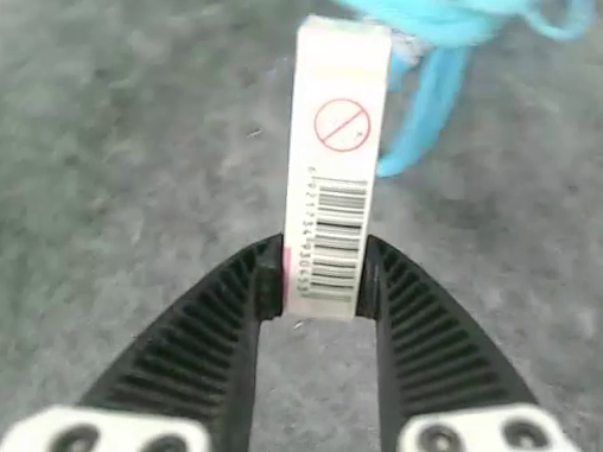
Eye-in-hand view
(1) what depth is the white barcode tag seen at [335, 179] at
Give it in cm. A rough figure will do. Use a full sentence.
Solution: Seen from the camera, the white barcode tag seen at [335, 179] lies at a depth of 11 cm.
